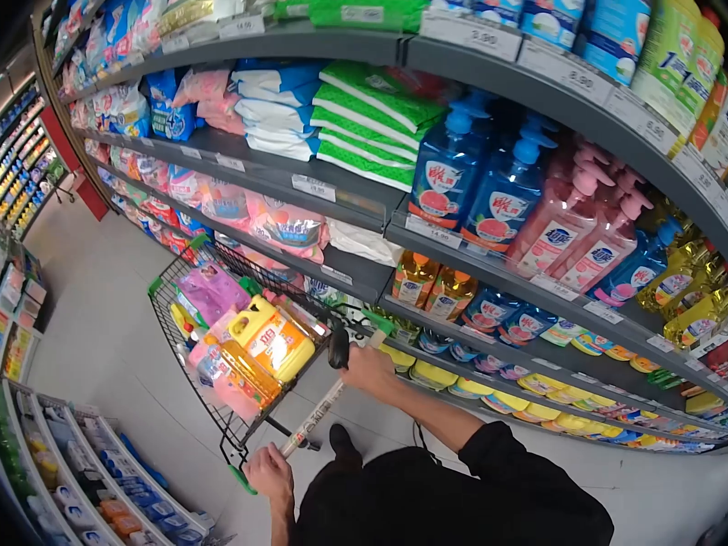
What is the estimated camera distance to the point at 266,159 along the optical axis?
63.7cm

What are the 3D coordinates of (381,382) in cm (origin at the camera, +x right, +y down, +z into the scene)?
(3.1, 20.3, 49.4)

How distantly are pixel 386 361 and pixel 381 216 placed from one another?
0.920 feet

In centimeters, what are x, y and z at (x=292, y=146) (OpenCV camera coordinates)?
(-16.3, -28.3, 57.3)

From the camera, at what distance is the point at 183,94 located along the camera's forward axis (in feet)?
1.772

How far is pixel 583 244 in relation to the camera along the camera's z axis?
1.099ft

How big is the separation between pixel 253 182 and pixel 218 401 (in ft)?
2.047

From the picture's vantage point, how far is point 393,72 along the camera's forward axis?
1.400 ft

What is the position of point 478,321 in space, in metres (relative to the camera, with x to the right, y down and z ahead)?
(0.295, 0.127, 0.677)

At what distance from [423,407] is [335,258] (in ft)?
1.737

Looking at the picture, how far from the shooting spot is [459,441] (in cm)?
39.1

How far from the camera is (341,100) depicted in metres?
0.437

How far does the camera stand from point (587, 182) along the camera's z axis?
0.884ft

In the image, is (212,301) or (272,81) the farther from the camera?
(212,301)

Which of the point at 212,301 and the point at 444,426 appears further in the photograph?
the point at 212,301

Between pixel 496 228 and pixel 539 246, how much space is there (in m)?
0.077

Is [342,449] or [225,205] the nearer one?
[225,205]

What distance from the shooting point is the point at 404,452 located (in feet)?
2.198

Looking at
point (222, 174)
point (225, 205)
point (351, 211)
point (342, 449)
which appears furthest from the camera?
point (342, 449)

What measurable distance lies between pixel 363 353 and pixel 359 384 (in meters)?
0.064

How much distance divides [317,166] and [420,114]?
0.276 meters

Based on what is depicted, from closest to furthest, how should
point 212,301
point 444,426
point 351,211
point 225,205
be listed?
point 444,426 → point 351,211 → point 225,205 → point 212,301

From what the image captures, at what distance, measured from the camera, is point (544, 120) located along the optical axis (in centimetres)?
31.5
